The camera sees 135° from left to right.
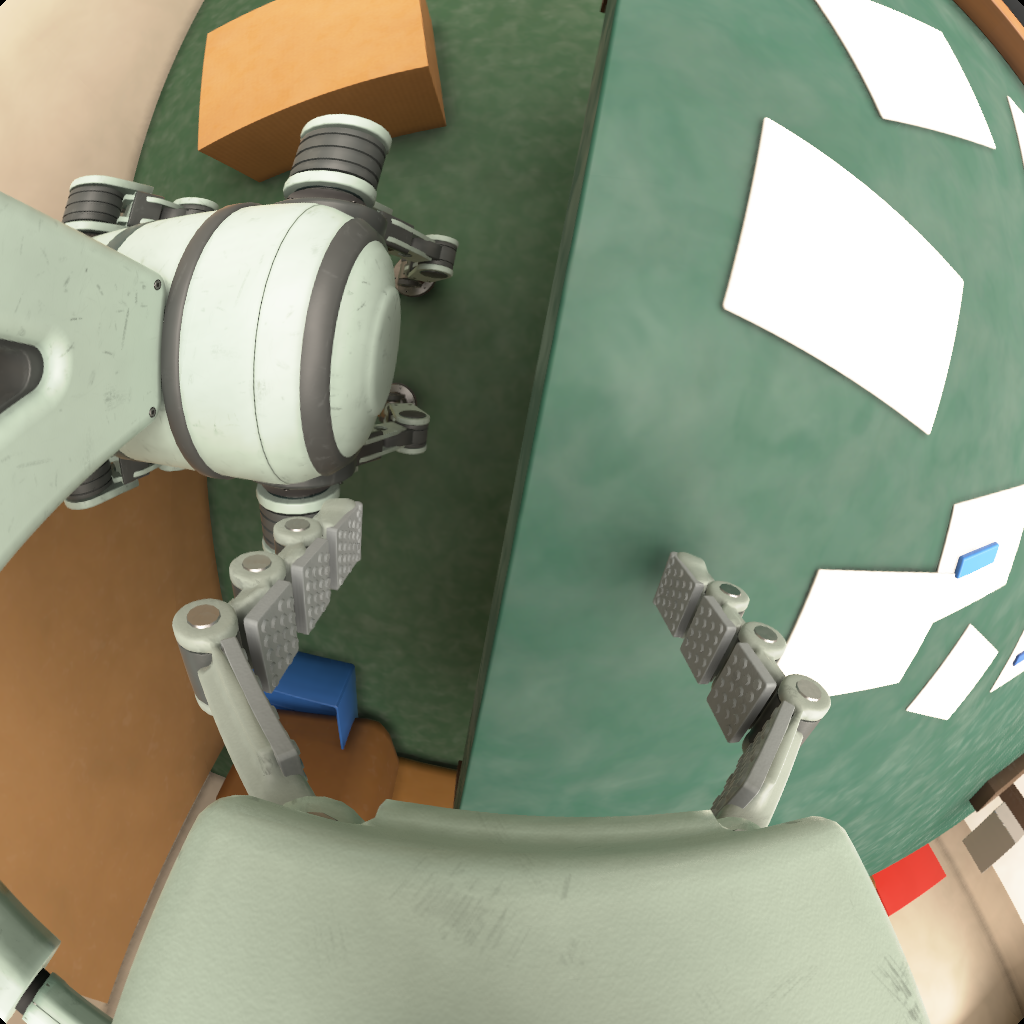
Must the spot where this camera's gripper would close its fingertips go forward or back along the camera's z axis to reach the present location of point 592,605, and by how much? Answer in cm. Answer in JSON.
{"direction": "forward", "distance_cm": 2.6}

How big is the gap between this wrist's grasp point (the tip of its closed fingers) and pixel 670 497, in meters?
0.063

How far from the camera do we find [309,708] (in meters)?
1.246

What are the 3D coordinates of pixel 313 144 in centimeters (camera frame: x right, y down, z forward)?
(-17.4, -32.2, 25.5)

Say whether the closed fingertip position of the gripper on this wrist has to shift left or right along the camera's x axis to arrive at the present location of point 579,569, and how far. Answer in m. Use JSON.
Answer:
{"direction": "right", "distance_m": 0.025}

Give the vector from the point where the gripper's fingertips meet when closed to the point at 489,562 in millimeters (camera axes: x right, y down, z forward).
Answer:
(-56, 106, 895)

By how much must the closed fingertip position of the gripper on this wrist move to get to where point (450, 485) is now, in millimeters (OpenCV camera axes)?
(-140, -76, 820)

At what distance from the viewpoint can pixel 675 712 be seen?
7.99 inches

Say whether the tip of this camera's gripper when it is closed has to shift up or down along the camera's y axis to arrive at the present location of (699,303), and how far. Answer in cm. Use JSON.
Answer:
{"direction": "up", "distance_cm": 8.9}

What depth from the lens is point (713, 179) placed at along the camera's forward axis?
111 mm

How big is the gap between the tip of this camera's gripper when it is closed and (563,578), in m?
0.030

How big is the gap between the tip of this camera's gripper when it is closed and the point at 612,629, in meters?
0.062

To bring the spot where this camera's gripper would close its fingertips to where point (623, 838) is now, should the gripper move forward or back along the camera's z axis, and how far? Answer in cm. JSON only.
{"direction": "back", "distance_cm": 10.9}

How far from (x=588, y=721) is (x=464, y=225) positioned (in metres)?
0.900

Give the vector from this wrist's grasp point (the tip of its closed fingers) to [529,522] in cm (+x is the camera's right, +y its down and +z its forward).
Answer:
(0.5, -1.3, 1.1)

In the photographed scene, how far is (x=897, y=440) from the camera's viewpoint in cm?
14.7

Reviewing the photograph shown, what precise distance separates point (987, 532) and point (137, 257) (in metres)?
0.680

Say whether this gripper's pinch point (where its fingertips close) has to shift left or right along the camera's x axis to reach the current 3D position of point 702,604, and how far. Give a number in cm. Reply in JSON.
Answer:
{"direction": "right", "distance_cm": 5.7}

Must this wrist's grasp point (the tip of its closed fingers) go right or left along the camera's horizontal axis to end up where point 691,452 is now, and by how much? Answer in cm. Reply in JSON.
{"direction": "right", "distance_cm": 6.5}

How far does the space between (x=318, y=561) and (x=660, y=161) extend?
0.171m
